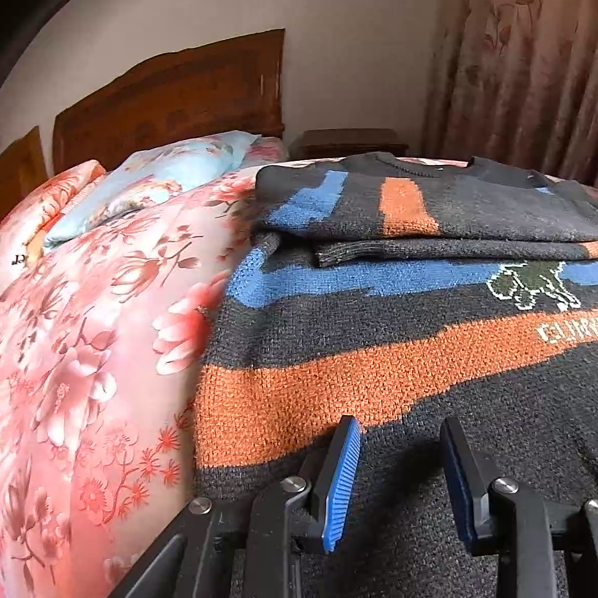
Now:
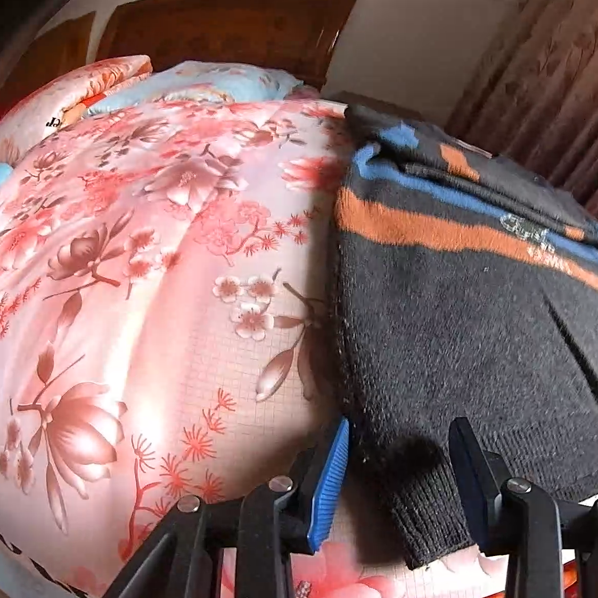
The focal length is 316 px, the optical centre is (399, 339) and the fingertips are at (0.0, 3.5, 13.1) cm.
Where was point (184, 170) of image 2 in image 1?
[62, 378]
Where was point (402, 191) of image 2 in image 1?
[311, 312]
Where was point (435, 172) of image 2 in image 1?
[366, 248]
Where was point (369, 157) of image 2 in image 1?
[259, 263]
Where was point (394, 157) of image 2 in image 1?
[304, 242]
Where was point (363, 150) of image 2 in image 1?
[249, 257]
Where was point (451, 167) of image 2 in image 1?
[390, 227]
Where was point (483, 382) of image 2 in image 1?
out of view
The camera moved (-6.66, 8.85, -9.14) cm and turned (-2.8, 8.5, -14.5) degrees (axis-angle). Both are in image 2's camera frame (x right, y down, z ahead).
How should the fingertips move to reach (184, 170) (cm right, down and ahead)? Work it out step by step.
Same point in image 1: (62, 378)
Lens distortion: too large to triangulate
Estimated depth ≈ 16.9 cm
Right of the camera ≈ -16.1 cm
Down from the camera ≈ -12.6 cm
Offset = (right, down, depth) - fingertips = (-16.1, -12.6, 16.9) - (0.0, 3.5, 13.1) = (-16.1, -16.1, 3.8) cm
If I closed now, would that point be between the fingertips? no
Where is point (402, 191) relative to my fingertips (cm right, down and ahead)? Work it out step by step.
Same point in image 1: (311, 312)
Lens distortion: small
Corrected for the turn = (311, 312) rotated by (2.8, -8.5, 14.5) degrees = (270, 266)
Disparity in x = 270 - 402 = -132 px
Pixels from centre = 270 - 399 = -129 px
Depth = (focal length × move right - pixels from centre × move ahead) / disparity = (316 × (-6.66) - (-129) × (-9.14)) / (-132) = (-2104.56 - 1179.06) / (-132) = -3283.62 / (-132) = 24.9 cm
Right of the camera ≈ 0.2 cm
Down from the camera ≈ -12.7 cm
Offset = (right, down, depth) - fingertips = (0.2, -12.7, 24.9) - (0.0, 3.5, 13.1) = (0.2, -16.2, 11.8) cm
If I closed now, would that point be between the fingertips? no
